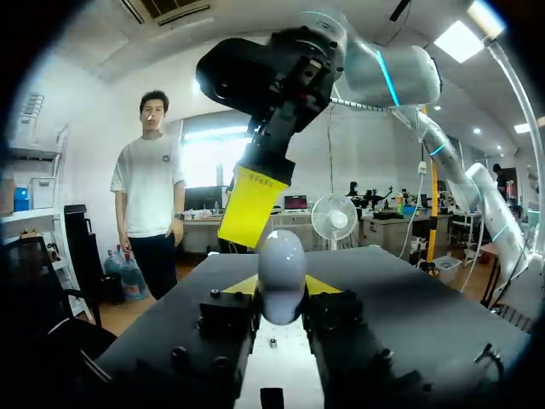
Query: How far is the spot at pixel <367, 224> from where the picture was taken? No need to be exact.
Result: approx. 165 centimetres
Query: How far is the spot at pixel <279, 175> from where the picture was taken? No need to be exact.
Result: approx. 9 centimetres
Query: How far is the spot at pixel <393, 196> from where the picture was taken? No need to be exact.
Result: approx. 265 centimetres
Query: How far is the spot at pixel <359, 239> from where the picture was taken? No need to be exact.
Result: approx. 185 centimetres
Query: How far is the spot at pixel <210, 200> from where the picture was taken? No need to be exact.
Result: approx. 241 centimetres
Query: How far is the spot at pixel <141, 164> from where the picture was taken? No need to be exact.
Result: approx. 71 centimetres
